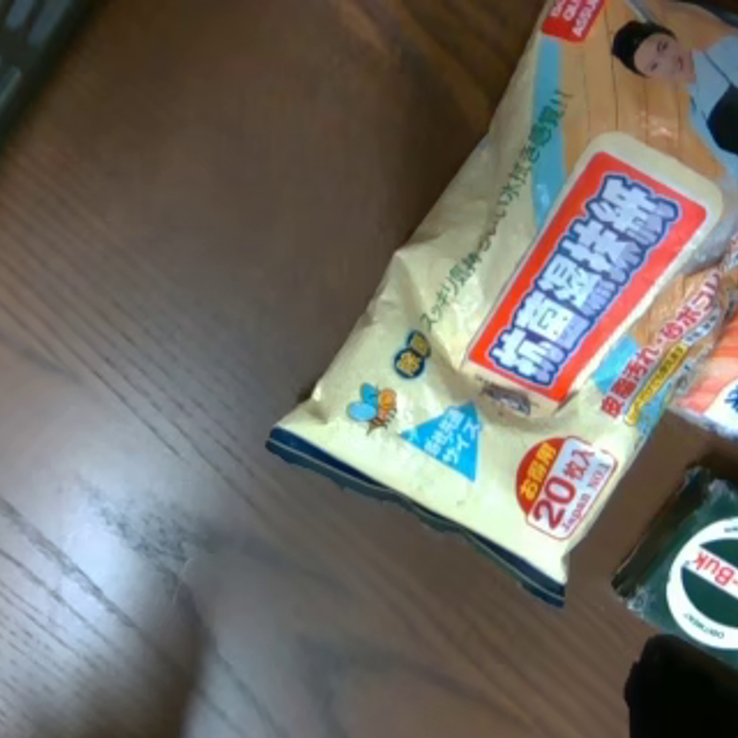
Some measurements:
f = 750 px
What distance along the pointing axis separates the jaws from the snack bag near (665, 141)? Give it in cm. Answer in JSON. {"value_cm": 18.3}
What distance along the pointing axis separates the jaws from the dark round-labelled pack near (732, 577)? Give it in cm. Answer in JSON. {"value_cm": 16.1}
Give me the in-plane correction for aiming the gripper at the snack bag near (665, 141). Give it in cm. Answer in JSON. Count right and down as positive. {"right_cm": 13.1, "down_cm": -4.7}
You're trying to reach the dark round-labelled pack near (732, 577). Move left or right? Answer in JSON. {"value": "right"}
